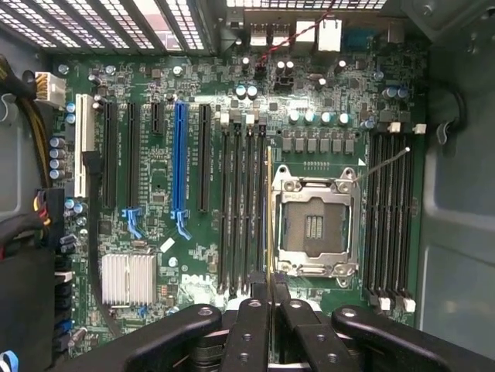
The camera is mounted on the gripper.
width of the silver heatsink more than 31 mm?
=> Yes.
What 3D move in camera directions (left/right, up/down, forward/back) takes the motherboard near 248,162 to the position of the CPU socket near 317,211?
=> Right by 58 mm / down by 41 mm / back by 1 mm.
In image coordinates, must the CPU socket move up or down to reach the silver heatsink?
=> Down.
